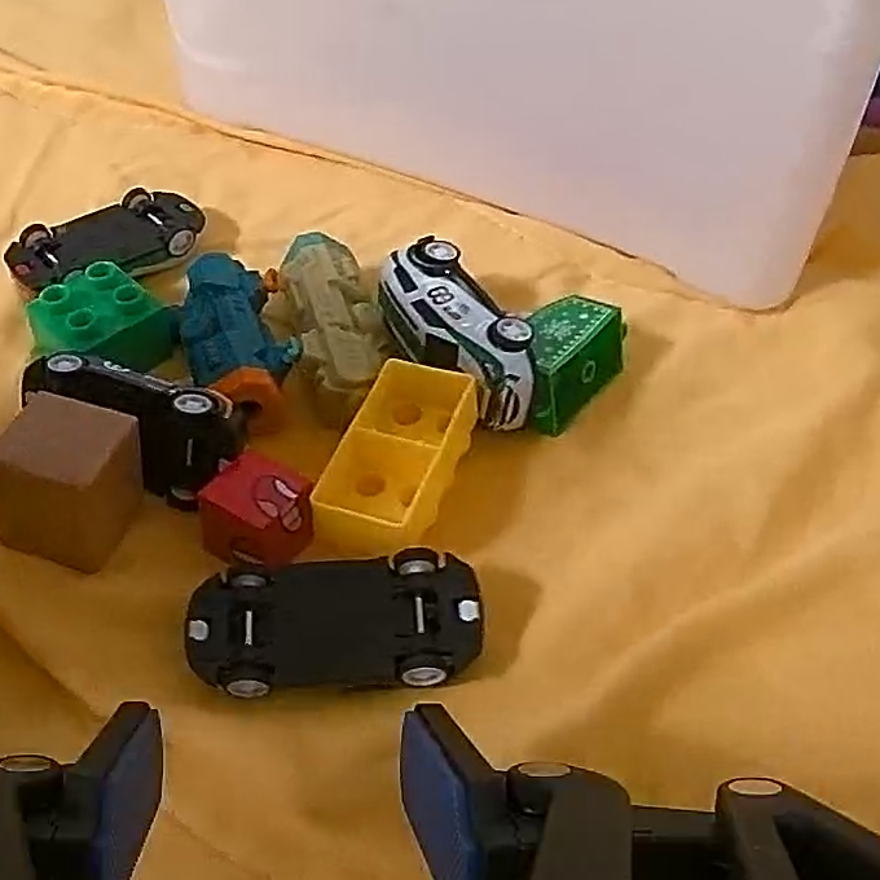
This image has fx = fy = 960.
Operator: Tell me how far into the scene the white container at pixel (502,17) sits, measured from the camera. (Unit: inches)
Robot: about 8.6 in
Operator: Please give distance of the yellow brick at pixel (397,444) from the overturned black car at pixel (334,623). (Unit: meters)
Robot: about 0.044 m
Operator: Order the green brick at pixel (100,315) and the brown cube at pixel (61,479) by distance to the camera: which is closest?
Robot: the brown cube
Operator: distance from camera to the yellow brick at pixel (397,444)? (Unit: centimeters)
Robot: about 20.9 cm
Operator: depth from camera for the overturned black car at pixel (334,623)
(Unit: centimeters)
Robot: about 19.1 cm
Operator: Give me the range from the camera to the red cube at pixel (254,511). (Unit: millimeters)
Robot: about 206 mm
